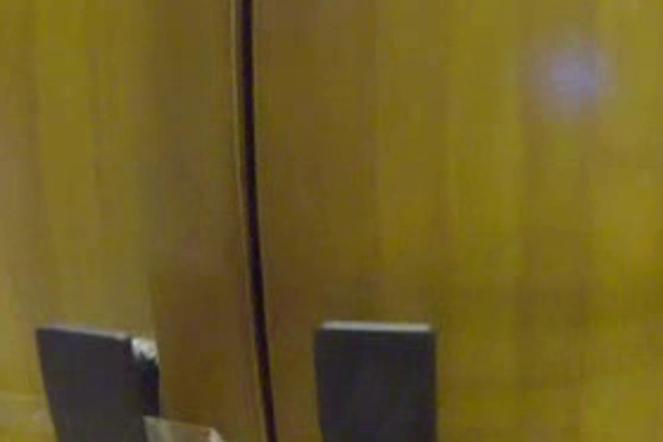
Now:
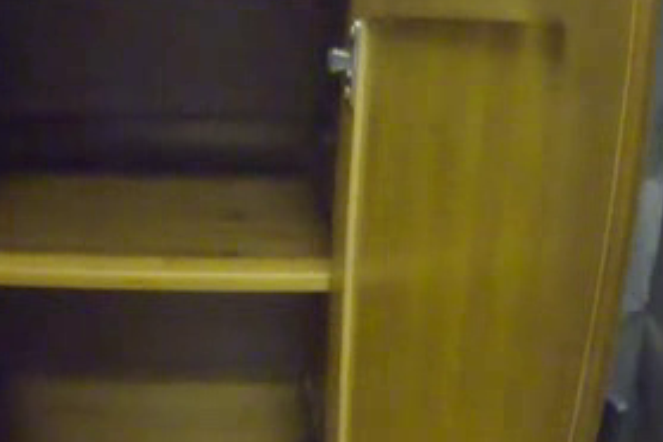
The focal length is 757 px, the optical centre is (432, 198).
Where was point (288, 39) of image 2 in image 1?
out of view
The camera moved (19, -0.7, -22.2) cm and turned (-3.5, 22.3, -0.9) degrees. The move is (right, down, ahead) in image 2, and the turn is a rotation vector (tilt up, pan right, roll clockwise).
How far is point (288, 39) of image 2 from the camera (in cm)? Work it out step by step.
Same point in image 1: out of view, so can't triangulate
Depth by eye ≈ 80.6 cm
